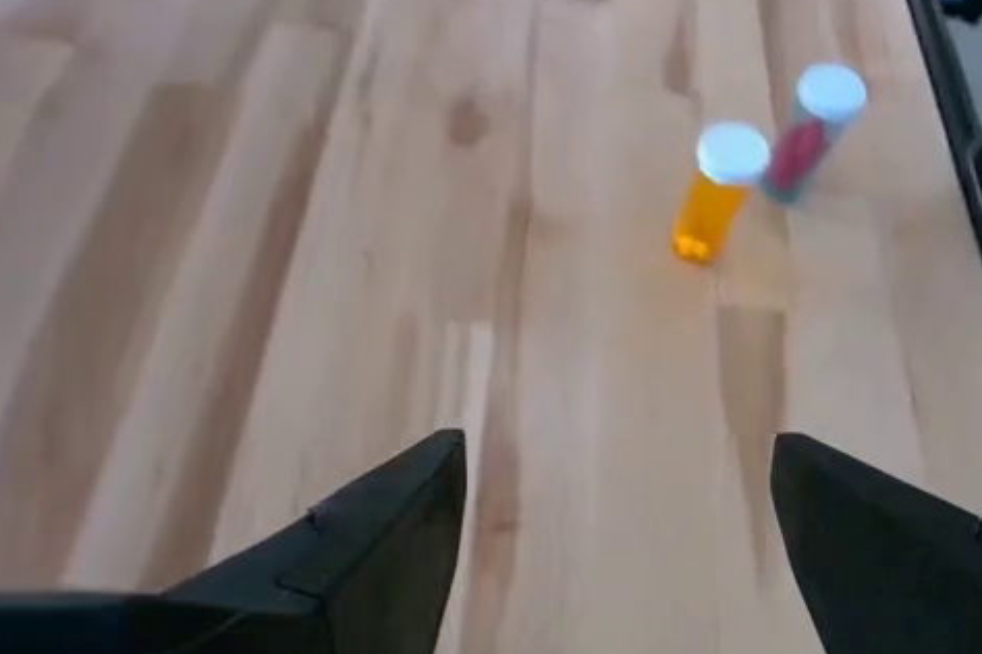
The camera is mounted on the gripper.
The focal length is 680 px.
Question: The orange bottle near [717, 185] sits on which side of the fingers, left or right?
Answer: Looks like right.

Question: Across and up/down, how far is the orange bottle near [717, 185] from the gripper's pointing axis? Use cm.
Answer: Move 4.5 cm to the right and 2.6 cm up.

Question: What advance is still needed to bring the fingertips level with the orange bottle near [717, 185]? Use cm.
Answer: Approx. 16.8 cm.

